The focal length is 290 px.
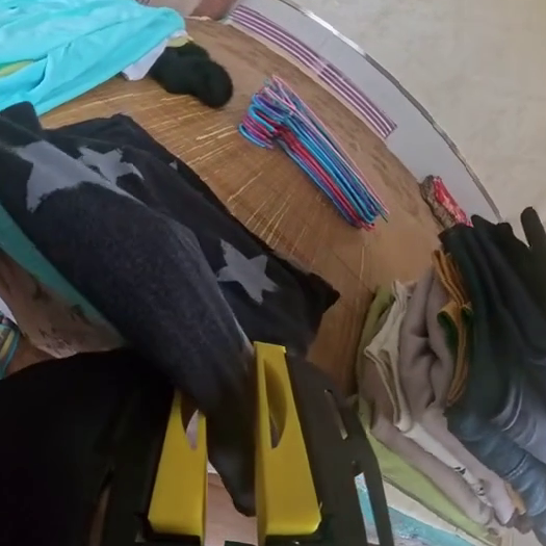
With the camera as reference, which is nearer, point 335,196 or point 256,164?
point 256,164

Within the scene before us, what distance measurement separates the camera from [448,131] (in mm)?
1782

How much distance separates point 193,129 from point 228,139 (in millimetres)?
76

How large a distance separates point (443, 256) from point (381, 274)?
24.9 cm

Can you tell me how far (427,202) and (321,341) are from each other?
5.655ft

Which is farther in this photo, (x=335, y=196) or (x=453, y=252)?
(x=335, y=196)

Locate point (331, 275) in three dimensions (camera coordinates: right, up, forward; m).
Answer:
(0.101, -0.001, 0.509)

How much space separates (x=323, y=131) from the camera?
2.388 feet

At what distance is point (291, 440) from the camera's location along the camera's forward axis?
0.071 metres

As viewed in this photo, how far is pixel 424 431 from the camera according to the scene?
0.293m

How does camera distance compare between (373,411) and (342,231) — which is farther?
(342,231)

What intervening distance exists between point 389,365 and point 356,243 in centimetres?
34.3

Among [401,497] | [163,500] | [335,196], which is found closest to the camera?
[163,500]

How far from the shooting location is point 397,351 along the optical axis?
38.4cm

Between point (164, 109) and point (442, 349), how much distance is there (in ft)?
1.890

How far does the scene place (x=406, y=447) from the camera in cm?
30.6

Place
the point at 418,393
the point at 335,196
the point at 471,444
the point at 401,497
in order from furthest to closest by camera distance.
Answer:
1. the point at 335,196
2. the point at 401,497
3. the point at 418,393
4. the point at 471,444

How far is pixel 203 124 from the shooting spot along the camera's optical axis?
53.3 cm

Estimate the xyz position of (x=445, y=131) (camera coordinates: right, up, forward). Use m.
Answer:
(1.196, 1.044, 1.795)

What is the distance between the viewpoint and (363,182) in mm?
614

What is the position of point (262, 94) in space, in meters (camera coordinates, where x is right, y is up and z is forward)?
(-0.011, 0.364, 0.550)

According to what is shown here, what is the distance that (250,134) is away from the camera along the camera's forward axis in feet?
1.979

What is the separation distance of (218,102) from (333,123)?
2.828 feet
